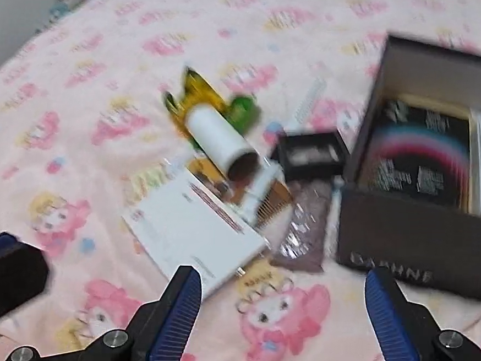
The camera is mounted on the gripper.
Prompt: Toward the dark box at (x=431, y=245): must the white paper tube shift left or right in the frame?
Response: right

Prompt: The white paper tube is where the dark box at (x=431, y=245) needs to go. Does it have to move closer to the camera or farther from the camera?
Response: farther

Prompt: Is the white paper tube too wide for the fingers, given they open to 2.2 cm?
Response: yes

